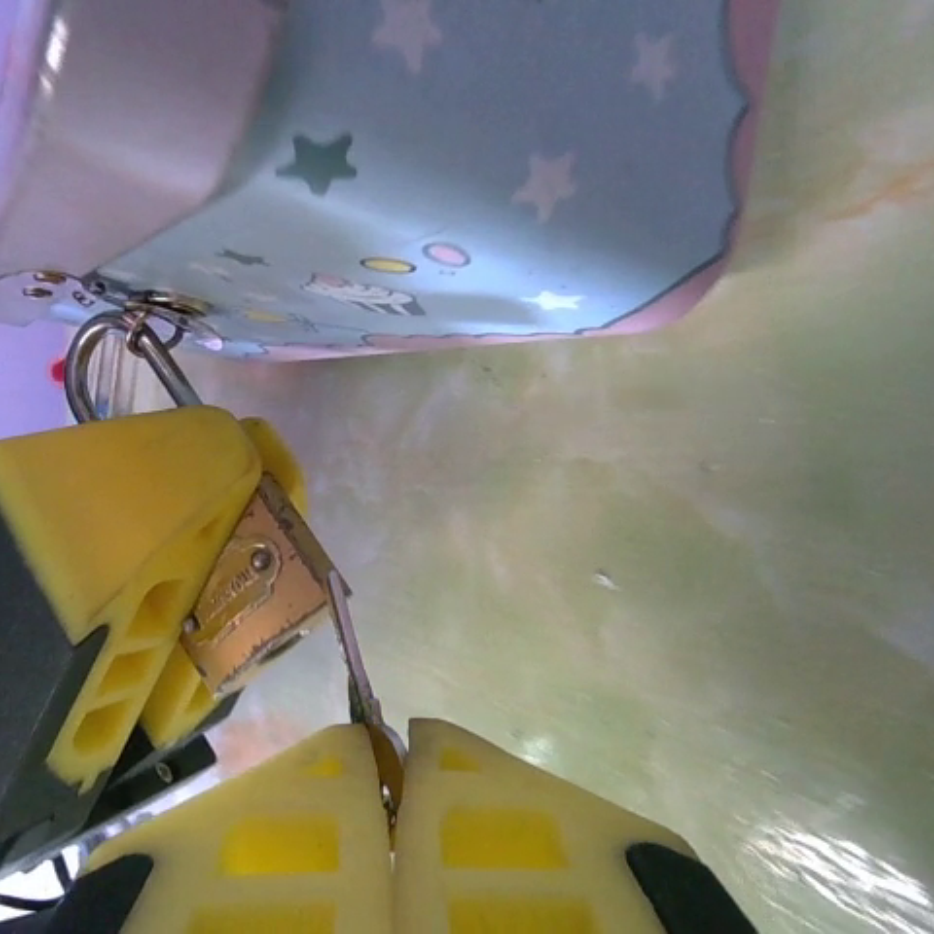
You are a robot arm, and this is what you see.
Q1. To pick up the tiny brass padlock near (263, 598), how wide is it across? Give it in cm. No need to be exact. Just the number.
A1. 2

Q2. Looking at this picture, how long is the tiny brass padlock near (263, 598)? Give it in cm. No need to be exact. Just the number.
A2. 3

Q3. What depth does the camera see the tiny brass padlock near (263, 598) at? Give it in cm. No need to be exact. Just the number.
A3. 12

